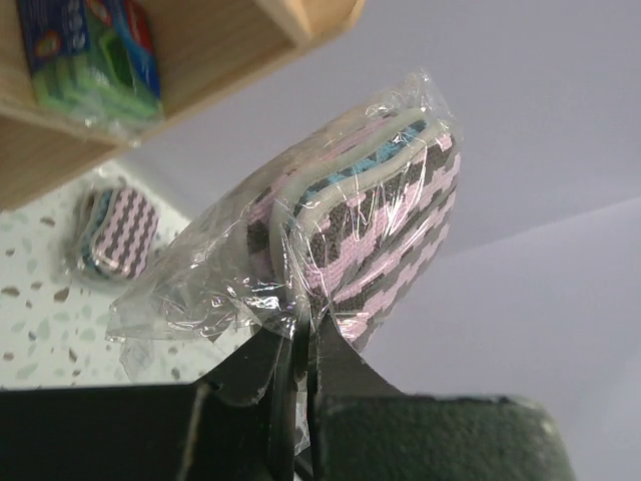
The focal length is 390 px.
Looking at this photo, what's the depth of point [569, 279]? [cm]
84.8cm

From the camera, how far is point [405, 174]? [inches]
6.3in

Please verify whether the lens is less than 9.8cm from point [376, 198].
no

